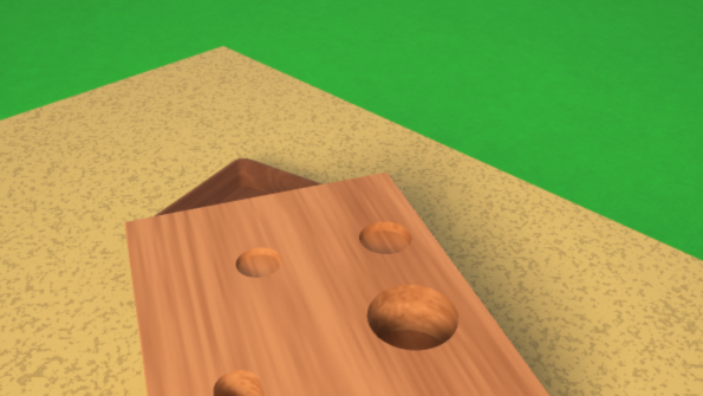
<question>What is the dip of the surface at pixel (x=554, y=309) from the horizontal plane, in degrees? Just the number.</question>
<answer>0</answer>
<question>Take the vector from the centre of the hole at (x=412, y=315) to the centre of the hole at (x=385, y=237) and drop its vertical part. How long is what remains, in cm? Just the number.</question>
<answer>4</answer>
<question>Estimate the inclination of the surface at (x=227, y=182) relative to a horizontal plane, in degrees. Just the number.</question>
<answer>90</answer>
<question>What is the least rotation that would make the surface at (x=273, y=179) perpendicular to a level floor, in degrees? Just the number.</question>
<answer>0</answer>
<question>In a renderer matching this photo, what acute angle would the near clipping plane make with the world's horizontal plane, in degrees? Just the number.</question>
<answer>55</answer>
